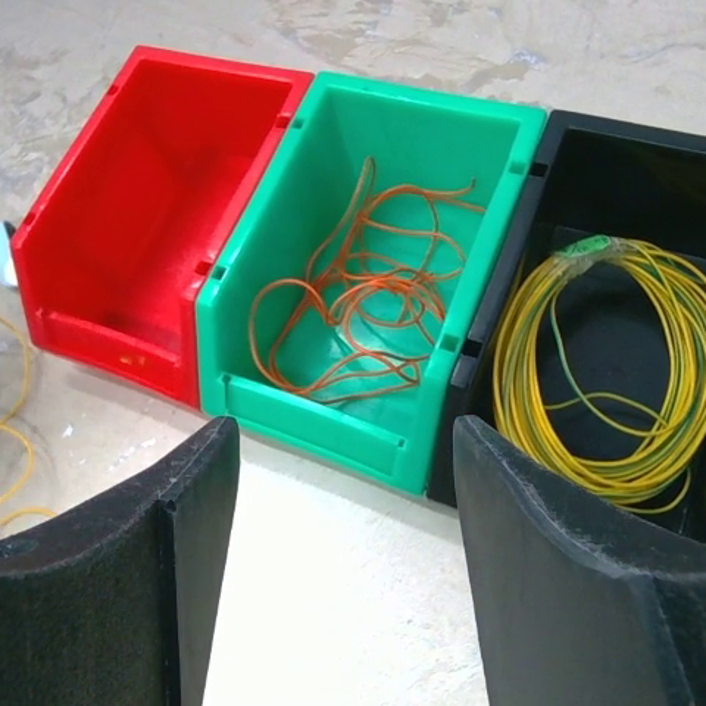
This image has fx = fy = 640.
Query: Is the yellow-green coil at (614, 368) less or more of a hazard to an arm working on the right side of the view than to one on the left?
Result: More.
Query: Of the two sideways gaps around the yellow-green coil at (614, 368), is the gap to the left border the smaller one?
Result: No.
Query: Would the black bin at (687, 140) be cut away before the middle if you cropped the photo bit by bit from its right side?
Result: Yes.
